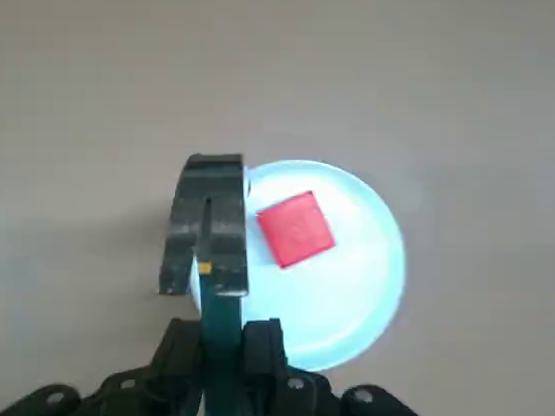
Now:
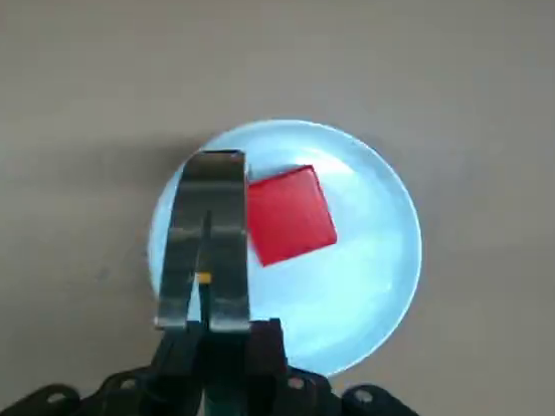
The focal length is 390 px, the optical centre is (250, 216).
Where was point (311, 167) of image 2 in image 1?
[310, 192]
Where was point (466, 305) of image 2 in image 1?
[443, 304]
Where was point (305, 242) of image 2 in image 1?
[308, 249]
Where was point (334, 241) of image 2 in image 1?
[332, 246]
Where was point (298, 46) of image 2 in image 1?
[292, 104]
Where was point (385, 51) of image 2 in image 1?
[359, 105]
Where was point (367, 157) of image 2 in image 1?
[351, 184]
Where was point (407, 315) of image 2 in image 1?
[396, 314]
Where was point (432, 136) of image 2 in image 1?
[401, 167]
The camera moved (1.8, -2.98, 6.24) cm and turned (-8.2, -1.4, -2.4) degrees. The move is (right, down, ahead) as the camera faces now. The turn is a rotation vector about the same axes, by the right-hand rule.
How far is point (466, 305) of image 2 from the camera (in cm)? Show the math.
Match in image 1: (443, 304)
Lens distortion: small
Corrected for the turn = (443, 304) rotated by (8.2, 1.4, 2.4) degrees = (448, 256)
Disparity in y = 256 - 305 = -49 px
Pixels from centre = 256 - 216 = 40 px
Depth = (focal length * move down - pixels from centre * move ahead) / disparity = (390 * (-2.98) - 40 * 6.24) / (-49) = (-1162.2 - 249.6) / (-49) = -1411.8 / (-49) = 28.8 cm
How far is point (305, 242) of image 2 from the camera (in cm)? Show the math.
Match in image 1: (308, 249)
Lens distortion: small
Corrected for the turn = (308, 249) rotated by (8.2, 1.4, 2.4) degrees = (317, 196)
Disparity in y = 196 - 242 = -46 px
Pixels from centre = 196 - 216 = -20 px
Depth = (focal length * move down - pixels from centre * move ahead) / disparity = (390 * (-2.98) - (-20) * 6.24) / (-46) = (-1162.2 - (-124.8)) / (-46) = -1037.4 / (-46) = 22.6 cm
